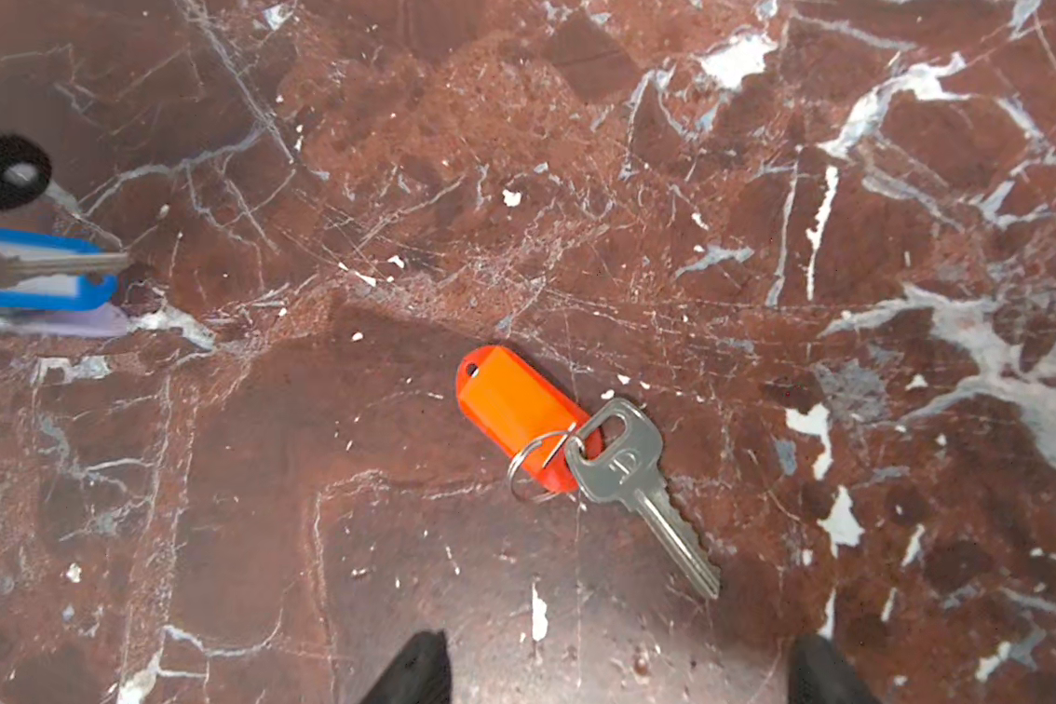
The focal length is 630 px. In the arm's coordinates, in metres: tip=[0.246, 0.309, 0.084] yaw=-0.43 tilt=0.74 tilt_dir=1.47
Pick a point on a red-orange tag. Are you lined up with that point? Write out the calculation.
Red-orange tag: pixel (513, 414)
Going straight down, the gripper lands at: (685, 578)
Error right in the picture ≈ -0.047 m
Error up in the picture ≈ 0.040 m
Picture right, in the arm's axes = (cos(yaw), sin(yaw)) = (cos(-0.43), sin(-0.43)) = (0.909, -0.417)
Picture up, in the arm's axes = (-sin(yaw), cos(yaw)) = (0.417, 0.909)
Move = error right × picture right + error up × picture up = -0.047 × (0.909, -0.417) + 0.040 × (0.417, 0.909) = (-0.026, 0.056) m
New position = tip + move = (0.246, 0.309) + (-0.026, 0.056) = (0.220, 0.365) m
Length of the move = √((-0.026)² + 0.056²) = 0.062 m
Lined up (within 0.02 m)? 0.062 ≥ 0.02, so no
